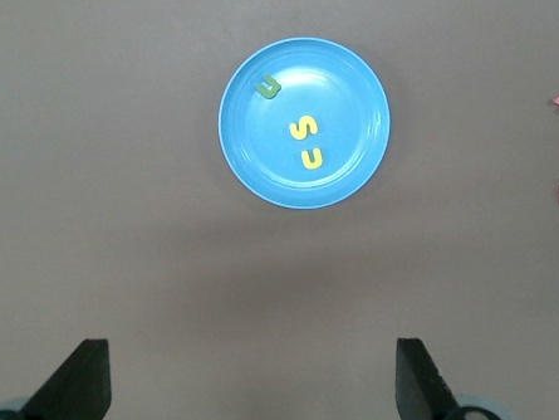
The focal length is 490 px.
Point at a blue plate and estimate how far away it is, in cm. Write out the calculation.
Location: (304, 115)
Edge pixels: (303, 38), (303, 208)
Span in pixels = 208 - 38 = 170 px
Physical span: about 19.6 cm
Distance = focal length * physical span / span in pixels = 490 * 19.6 / 170 = 56.5 cm
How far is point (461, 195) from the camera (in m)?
0.598
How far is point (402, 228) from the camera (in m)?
0.604
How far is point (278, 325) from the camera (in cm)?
62.1
